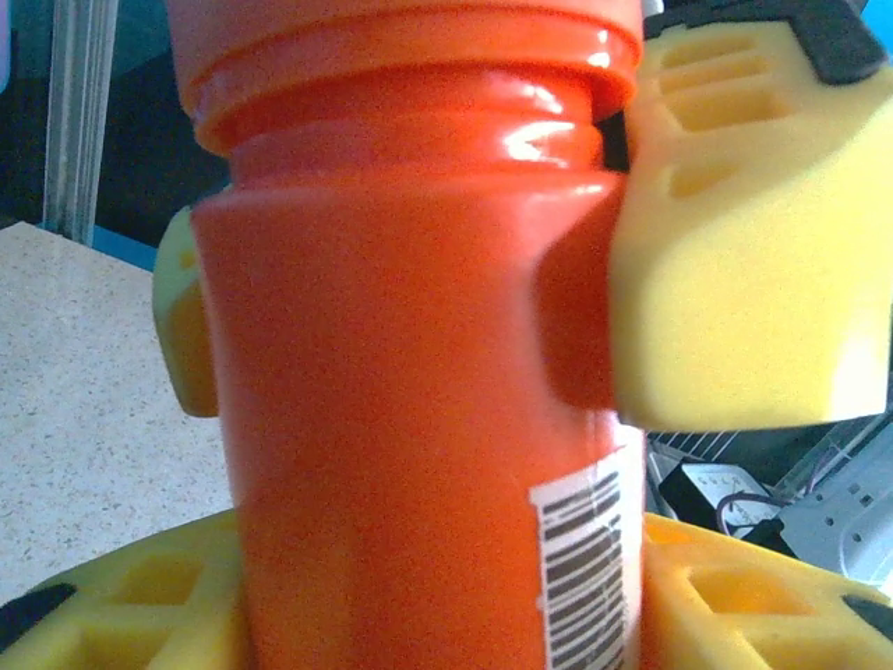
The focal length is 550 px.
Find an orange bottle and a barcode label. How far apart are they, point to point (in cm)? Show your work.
Orange bottle: at (436, 466), depth ≈ 4.6 cm
Barcode label: at (588, 510), depth ≈ 5.1 cm
Difference across the image ≈ 1.5 cm
Depth difference = 5.1 - 4.6 = 0.5 cm
Total distance = sqrt(difference across the image^2 + depth difference^2) = sqrt(1.5^2 + 0.5^2) = 1.6 cm
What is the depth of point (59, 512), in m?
0.357
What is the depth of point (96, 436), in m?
0.416
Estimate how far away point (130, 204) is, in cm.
64.8
